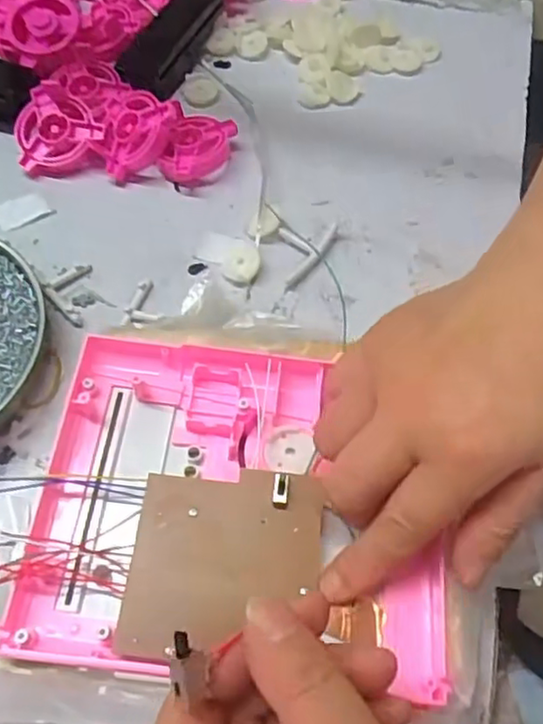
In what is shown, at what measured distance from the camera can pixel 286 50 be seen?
1.509 feet

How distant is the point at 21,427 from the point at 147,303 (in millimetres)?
95

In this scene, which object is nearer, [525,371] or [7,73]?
[525,371]

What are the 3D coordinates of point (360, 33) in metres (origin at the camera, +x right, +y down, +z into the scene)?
(0.065, -0.240, 0.462)

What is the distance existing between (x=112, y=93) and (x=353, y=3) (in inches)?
8.33

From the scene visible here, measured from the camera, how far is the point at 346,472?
24.8 cm

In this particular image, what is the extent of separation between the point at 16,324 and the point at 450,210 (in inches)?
10.26

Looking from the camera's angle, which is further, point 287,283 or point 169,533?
point 287,283

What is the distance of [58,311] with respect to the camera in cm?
35.3

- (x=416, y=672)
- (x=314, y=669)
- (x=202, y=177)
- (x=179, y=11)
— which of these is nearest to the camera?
(x=314, y=669)

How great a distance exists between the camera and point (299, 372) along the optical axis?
30.3 cm

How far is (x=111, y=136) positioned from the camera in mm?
394

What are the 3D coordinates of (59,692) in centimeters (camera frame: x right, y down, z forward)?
(-7.7, 12.0, 24.4)

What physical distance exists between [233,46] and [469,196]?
8.00 inches

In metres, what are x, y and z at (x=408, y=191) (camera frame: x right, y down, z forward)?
(0.087, -0.108, 0.406)

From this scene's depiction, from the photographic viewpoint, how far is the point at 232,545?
265 mm

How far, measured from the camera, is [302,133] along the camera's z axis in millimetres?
424

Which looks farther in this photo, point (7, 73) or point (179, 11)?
point (179, 11)

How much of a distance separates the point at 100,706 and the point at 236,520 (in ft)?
0.269

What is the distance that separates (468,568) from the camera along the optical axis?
23.9 cm

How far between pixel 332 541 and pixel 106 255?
0.206 meters

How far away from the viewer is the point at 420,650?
9.88 inches

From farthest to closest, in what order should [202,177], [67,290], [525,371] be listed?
[202,177] → [67,290] → [525,371]
